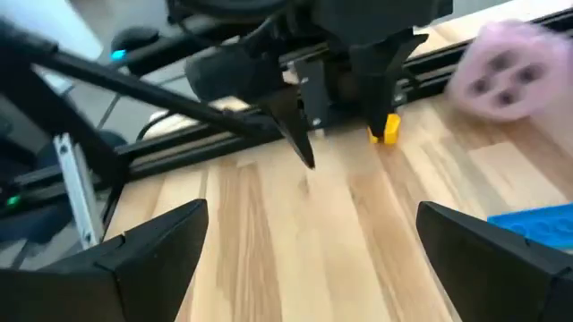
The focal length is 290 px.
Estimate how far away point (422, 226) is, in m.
0.105
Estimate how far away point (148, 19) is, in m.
0.729
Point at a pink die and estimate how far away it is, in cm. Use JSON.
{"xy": [510, 81], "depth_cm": 29.0}
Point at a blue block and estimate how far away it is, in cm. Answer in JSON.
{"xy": [543, 224], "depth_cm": 22.8}
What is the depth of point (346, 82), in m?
0.362
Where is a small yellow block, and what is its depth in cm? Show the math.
Pixel: (392, 139)
Opposite edges: (389, 144), (394, 114)
Size in pixels = sqrt((394 - 389)^2 + (144 - 114)^2) = 30 px
Physical size ≈ 3.6 cm
Depth = focal length * physical size / size in pixels = 290 * 3.6 / 30 = 34.8 cm
